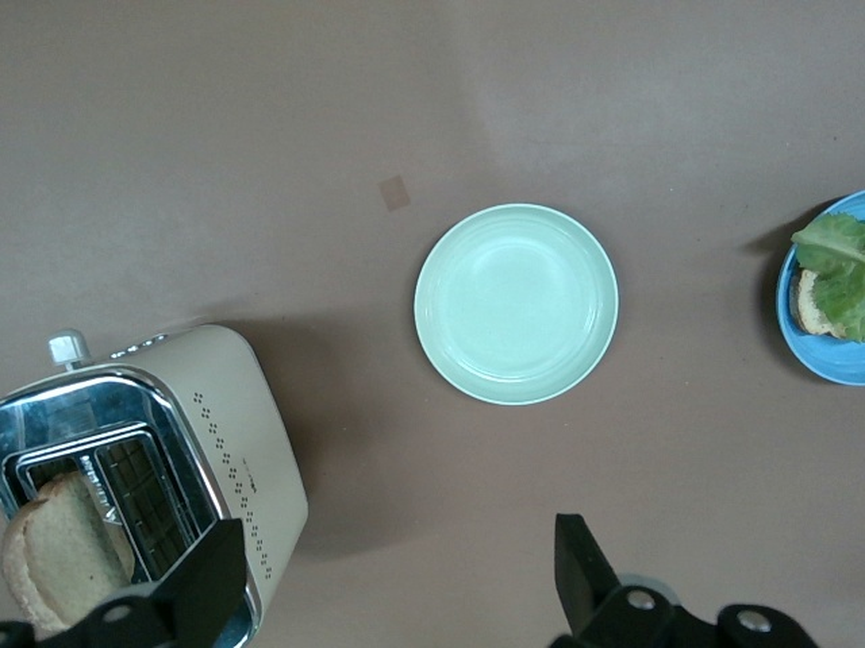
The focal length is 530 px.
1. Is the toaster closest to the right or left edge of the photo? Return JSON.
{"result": "left"}
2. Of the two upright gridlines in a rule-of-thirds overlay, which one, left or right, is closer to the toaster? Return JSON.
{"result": "left"}
